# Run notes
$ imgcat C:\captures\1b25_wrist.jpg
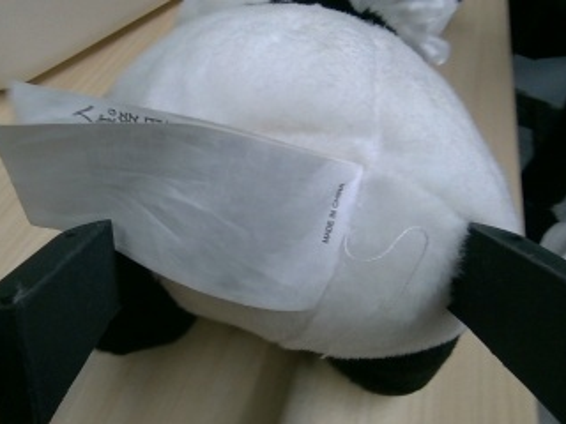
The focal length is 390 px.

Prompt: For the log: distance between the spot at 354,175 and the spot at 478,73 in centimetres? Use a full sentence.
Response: The distance separating the spot at 354,175 and the spot at 478,73 is roughly 31.8 centimetres.

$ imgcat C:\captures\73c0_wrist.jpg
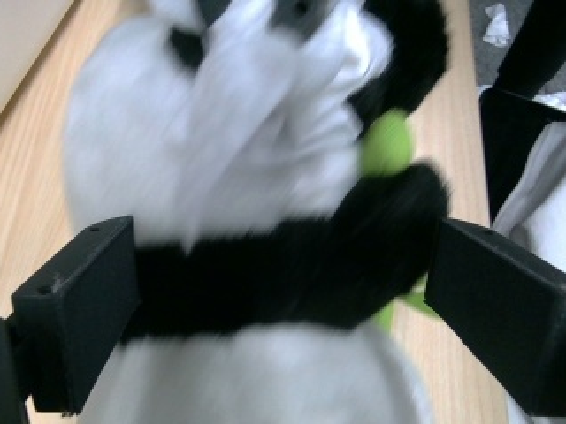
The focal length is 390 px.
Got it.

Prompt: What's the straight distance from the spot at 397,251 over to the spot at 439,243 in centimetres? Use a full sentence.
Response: Going straight from the spot at 397,251 to the spot at 439,243 covers 1.0 centimetres.

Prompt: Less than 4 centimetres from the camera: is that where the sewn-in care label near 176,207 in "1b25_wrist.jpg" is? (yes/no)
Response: no

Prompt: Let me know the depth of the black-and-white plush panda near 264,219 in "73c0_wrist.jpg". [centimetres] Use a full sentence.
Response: The black-and-white plush panda near 264,219 in "73c0_wrist.jpg" is at a depth of 10.0 centimetres.

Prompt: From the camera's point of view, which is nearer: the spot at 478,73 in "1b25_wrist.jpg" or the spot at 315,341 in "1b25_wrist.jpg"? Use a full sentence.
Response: Comparing how far the spot at 478,73 in "1b25_wrist.jpg" and the spot at 315,341 in "1b25_wrist.jpg" are from the camera, the nearer is the spot at 315,341 in "1b25_wrist.jpg".

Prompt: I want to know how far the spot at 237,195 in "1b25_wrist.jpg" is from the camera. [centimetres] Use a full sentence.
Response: From where the picture was taken, the spot at 237,195 in "1b25_wrist.jpg" is about 8.1 centimetres away.

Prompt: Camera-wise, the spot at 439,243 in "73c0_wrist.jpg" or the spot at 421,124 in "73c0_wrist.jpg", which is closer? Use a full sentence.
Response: The spot at 439,243 in "73c0_wrist.jpg" and the spot at 421,124 in "73c0_wrist.jpg" differ in depth, and the closer of them is the spot at 439,243 in "73c0_wrist.jpg".

